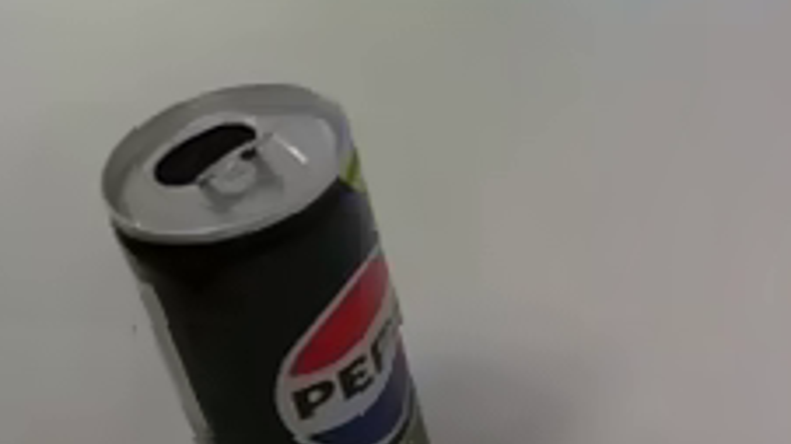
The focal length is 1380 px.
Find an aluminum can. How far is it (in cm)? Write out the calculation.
Location: (274, 330)
Opposite edges: (169, 365), (394, 290)
Apparent size = sqrt((394 - 169)**2 + (365 - 290)**2) = 237 px
Physical size ~ 5.0 cm
Distance = focal length * physical size / apparent size = 1380 * 5.0 / 237 = 29.1 cm
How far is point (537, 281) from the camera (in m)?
0.395
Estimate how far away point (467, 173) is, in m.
0.443
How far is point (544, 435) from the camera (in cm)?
34.7
